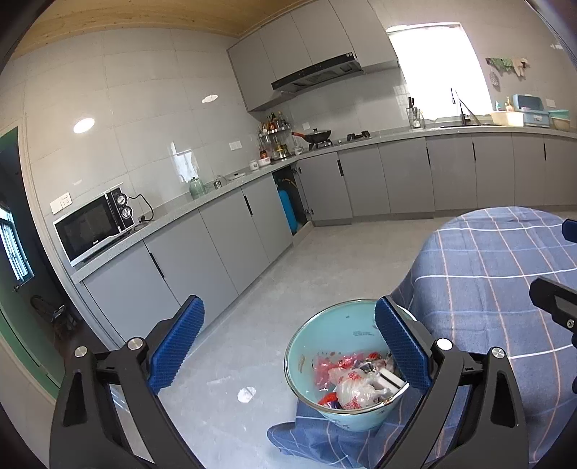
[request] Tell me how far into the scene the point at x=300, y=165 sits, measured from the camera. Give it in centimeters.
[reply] 210.5 cm.
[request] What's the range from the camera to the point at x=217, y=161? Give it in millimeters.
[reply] 2003 mm.
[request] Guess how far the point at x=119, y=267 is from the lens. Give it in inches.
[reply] 32.0 in.
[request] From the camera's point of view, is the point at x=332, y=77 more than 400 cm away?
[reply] No.
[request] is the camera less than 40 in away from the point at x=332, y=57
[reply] No.
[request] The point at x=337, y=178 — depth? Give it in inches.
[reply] 78.5 in.
